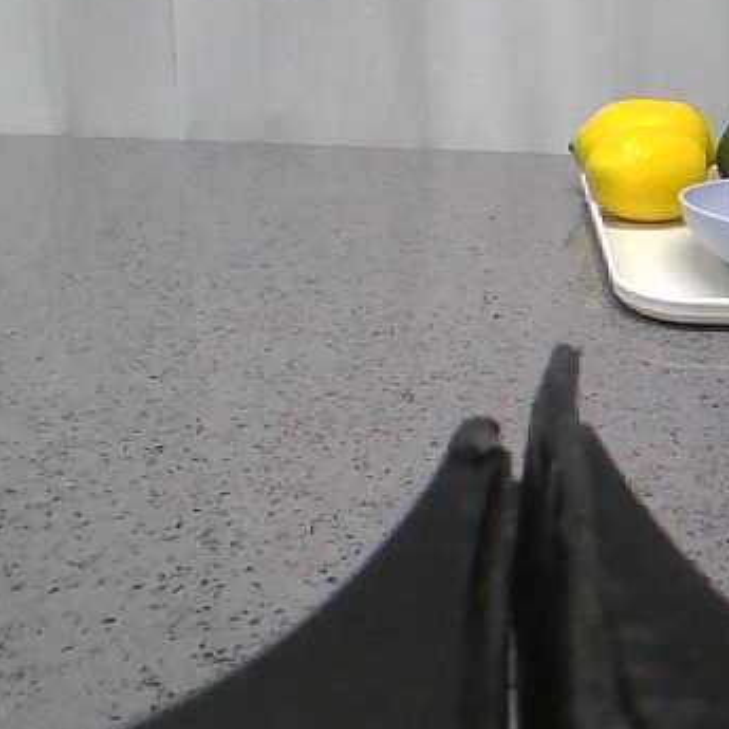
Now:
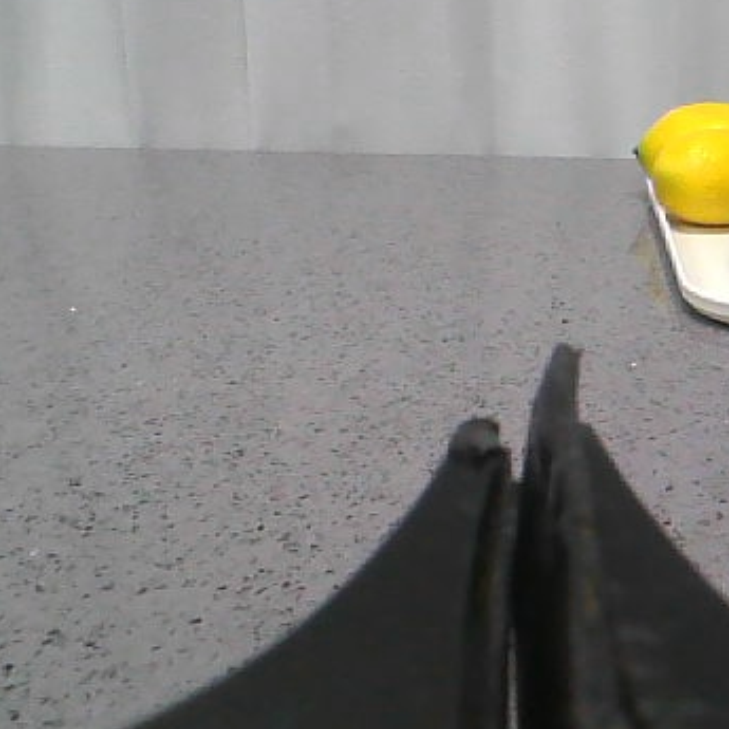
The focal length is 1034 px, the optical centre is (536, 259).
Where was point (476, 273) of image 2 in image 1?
[408, 267]
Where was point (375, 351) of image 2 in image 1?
[302, 345]
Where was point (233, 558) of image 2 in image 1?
[149, 556]
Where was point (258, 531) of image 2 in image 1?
[177, 528]
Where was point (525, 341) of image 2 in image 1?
[455, 335]
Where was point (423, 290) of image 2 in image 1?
[354, 284]
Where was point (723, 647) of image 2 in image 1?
on the gripper
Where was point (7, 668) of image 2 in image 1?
out of view
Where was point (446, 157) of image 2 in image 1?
[381, 150]
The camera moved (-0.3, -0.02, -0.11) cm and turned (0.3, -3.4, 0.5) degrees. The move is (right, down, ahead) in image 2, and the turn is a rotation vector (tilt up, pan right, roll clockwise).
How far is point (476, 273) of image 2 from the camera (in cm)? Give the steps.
In image 1: (408, 267)
Lens distortion: small
With the camera's turn undone = (408, 267) rotated by (-0.3, 3.4, -0.5) degrees = (470, 273)
Disparity in x = 470 − 476 = -6 px, too small to triangulate
Depth ≈ 52.7 cm
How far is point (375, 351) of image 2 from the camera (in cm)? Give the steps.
In image 1: (302, 345)
Lens distortion: small
With the camera's turn undone = (302, 345) rotated by (-0.3, 3.4, -0.5) degrees = (366, 351)
Disparity in x = 366 − 375 = -9 px, too small to triangulate
Depth ≈ 42.8 cm
